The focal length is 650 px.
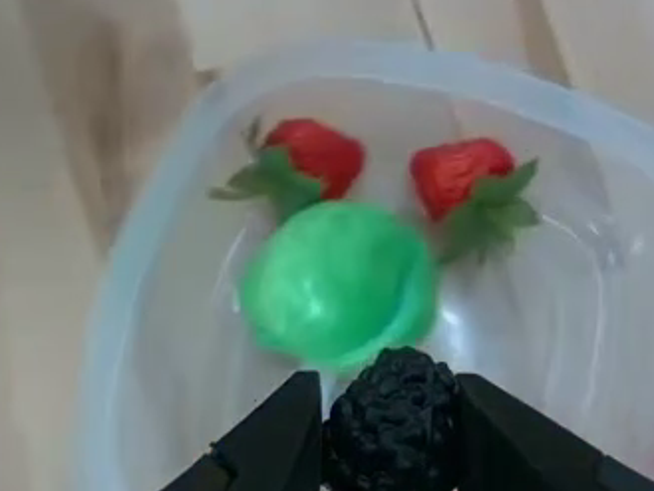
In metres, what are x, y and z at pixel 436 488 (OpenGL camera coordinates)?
(0.016, -0.036, -0.094)

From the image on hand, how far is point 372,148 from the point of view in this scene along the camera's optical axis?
247 mm

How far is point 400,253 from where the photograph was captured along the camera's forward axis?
0.619 ft

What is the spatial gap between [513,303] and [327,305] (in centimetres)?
7.8

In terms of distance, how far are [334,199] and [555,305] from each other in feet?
0.286

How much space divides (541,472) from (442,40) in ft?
0.715

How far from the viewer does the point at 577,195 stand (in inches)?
9.37

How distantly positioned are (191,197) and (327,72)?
0.237ft

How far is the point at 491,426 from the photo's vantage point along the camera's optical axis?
8.2cm

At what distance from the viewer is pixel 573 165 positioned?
9.50 inches

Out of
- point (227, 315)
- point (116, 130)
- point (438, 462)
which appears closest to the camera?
point (438, 462)

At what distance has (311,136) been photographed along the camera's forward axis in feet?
0.696

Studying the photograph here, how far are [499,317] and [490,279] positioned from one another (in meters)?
0.014

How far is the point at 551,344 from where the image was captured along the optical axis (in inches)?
8.83

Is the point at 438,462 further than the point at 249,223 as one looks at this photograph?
No

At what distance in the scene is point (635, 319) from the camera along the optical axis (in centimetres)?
22.5

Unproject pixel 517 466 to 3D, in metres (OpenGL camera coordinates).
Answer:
(0.022, -0.025, -0.073)

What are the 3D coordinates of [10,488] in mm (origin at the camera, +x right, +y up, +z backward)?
(-113, -87, -224)

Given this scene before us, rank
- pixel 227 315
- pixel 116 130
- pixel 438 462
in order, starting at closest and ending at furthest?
pixel 438 462
pixel 227 315
pixel 116 130

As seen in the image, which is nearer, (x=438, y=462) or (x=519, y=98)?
(x=438, y=462)

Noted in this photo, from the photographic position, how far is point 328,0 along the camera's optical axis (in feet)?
0.873

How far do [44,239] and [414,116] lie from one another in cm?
15.0
